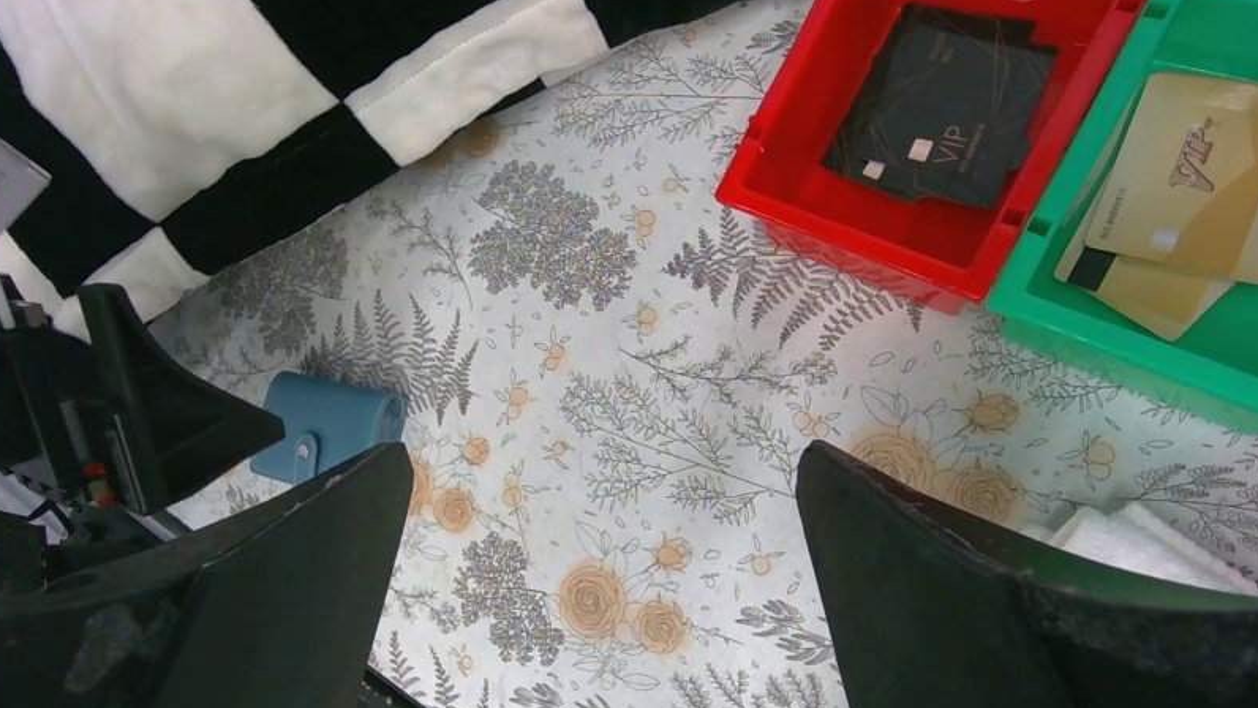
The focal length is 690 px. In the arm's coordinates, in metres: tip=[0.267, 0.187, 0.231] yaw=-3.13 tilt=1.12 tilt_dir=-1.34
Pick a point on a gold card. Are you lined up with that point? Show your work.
Gold card: at (1181, 220)
Where the gripper would land, going straight down: (784, 485)
Gap right in the image ≈ 0.176 m
Gap up in the image ≈ 0.108 m
Image right, in the arm's axes = (cos(yaw), sin(yaw)) = (cos(-3.13), sin(-3.13)) = (-1.000, -0.012)
Image up, in the arm's axes = (-sin(yaw), cos(yaw)) = (0.012, -1.000)
Move = gap right * image right + gap up * image up = 0.176 * (-1.000, -0.012) + 0.108 * (0.012, -1.000) = (-0.175, -0.110) m
New position = tip + move = (0.267, 0.187) + (-0.175, -0.110) = (0.092, 0.077) m
Distance to move = sqrt((-0.175)^2 + (-0.110)^2) = 0.207 m
Lined up (within 0.02 m)? 0.207 >= 0.02, so no
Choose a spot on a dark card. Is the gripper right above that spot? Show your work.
Dark card: at (930, 139)
Where the gripper would land, going straight down: (784, 485)
Gap right in the image ≈ 0.083 m
Gap up in the image ≈ 0.164 m
Image right, in the arm's axes = (cos(yaw), sin(yaw)) = (cos(-3.13), sin(-3.13)) = (-1.000, -0.012)
Image up, in the arm's axes = (-sin(yaw), cos(yaw)) = (0.012, -1.000)
Move = gap right * image right + gap up * image up = 0.083 * (-1.000, -0.012) + 0.164 * (0.012, -1.000) = (-0.081, -0.165) m
New position = tip + move = (0.267, 0.187) + (-0.081, -0.165) = (0.186, 0.022) m
Distance to move = sqrt((-0.081)^2 + (-0.165)^2) = 0.184 m
Lined up (within 0.02 m)? 0.184 >= 0.02, so no
